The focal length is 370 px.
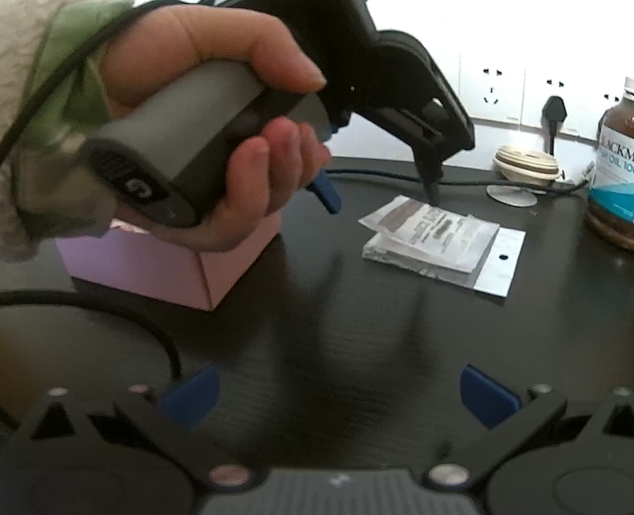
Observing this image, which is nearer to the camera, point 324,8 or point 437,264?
point 324,8

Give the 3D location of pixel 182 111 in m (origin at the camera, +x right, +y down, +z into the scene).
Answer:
(-0.038, -0.042, 0.095)

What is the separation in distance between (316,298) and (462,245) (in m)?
0.123

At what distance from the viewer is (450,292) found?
9.35 inches

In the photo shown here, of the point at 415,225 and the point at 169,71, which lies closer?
the point at 169,71

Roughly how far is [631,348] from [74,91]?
1.014 ft

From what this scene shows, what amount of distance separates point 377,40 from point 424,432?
0.598ft

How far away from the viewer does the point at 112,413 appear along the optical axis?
7.6 centimetres

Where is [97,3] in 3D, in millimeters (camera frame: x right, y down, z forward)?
(-72, -83, 83)

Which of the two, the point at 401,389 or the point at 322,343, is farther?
the point at 322,343

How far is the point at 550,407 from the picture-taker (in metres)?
0.070

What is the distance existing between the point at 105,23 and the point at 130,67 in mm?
19

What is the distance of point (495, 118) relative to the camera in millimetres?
417

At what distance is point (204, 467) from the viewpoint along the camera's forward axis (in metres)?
0.057

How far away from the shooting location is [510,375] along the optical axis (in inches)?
6.78

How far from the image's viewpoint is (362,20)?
138 millimetres

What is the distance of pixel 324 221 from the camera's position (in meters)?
0.336
